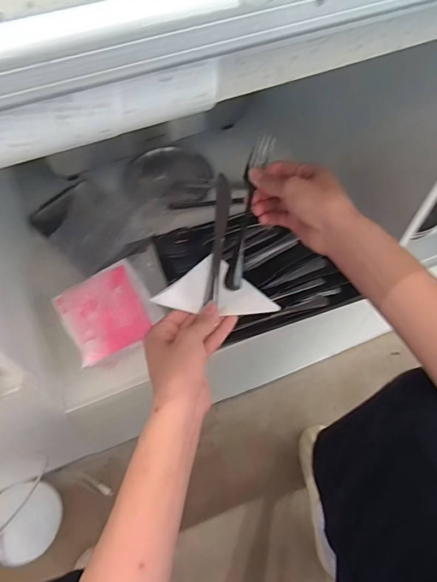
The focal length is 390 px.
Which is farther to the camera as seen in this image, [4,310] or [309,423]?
[309,423]

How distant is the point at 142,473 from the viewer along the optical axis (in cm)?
34.4

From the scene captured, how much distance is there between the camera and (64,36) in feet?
0.536

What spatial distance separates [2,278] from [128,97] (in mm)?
430

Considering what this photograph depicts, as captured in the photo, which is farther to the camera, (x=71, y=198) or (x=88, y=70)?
(x=71, y=198)

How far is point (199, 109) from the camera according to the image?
219mm

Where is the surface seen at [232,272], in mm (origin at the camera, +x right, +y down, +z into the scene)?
(15, -19, 419)

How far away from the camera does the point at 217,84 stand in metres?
0.209

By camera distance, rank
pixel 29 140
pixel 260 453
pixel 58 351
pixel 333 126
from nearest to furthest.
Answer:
pixel 29 140, pixel 58 351, pixel 333 126, pixel 260 453

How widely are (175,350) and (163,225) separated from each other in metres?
0.307

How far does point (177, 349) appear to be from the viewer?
400 mm

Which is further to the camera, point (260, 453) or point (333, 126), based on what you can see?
point (260, 453)

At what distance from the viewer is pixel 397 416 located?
1.369 feet

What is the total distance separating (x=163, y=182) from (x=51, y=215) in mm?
210

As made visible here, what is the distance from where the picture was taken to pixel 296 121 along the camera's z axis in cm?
71.3

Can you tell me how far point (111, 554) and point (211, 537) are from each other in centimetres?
50.5

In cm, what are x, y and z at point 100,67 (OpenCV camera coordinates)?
(-5.3, -10.1, 17.7)

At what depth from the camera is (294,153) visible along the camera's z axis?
0.755m

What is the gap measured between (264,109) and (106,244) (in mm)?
405

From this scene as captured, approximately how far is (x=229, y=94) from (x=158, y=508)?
1.055ft

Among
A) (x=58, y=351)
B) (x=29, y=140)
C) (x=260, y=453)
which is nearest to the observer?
(x=29, y=140)

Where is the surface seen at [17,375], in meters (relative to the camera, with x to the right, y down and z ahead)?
(-0.225, 0.095, 0.441)

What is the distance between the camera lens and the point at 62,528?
790 millimetres
